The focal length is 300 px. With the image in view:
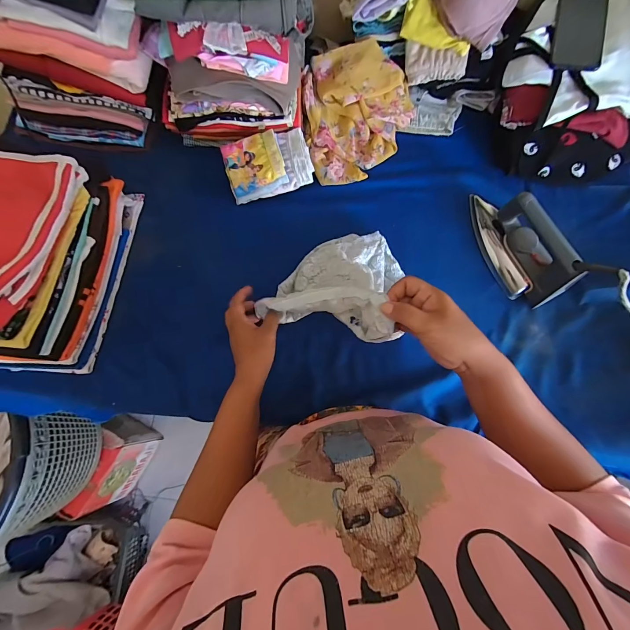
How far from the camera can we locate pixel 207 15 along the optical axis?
1.355ft

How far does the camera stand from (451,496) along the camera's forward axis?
195 millimetres

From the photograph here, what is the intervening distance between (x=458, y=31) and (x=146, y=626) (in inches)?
34.04

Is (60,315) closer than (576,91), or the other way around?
(60,315)

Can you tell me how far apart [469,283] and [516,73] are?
15.18 inches

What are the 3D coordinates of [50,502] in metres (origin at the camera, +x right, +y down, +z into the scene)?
(-0.716, 0.508, 0.821)

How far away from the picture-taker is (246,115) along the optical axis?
1.791 ft

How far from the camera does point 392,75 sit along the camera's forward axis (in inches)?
22.63

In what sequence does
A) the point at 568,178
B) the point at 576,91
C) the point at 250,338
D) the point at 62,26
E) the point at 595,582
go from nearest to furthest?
1. the point at 595,582
2. the point at 250,338
3. the point at 62,26
4. the point at 576,91
5. the point at 568,178

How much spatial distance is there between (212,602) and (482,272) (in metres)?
0.572

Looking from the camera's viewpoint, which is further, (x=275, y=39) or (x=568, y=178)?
(x=568, y=178)

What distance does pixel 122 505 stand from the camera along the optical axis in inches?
45.76

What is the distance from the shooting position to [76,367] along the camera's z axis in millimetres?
467

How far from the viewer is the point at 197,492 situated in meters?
0.320

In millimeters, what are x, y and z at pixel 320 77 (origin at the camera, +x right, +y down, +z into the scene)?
(11, -461, 588)

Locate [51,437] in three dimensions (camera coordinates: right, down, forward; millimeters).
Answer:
(-649, 301, 746)

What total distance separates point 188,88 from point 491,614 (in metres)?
0.690

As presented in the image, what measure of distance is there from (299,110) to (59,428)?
0.949 meters

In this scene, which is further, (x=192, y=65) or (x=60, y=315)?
(x=192, y=65)

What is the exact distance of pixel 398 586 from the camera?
160mm

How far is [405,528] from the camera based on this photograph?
0.187m

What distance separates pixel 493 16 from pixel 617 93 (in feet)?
0.799

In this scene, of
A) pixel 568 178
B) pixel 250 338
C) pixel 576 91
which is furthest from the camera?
pixel 568 178
